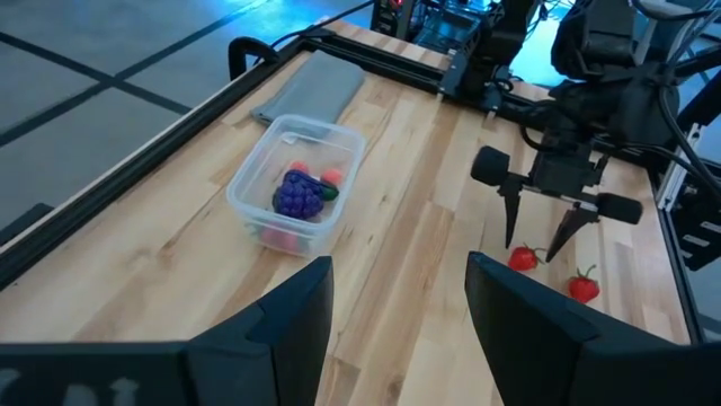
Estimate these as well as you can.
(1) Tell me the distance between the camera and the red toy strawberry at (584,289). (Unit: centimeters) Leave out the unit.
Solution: 44.7
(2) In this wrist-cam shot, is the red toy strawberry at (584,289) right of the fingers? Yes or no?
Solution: Yes.
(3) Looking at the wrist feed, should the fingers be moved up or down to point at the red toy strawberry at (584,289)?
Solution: down
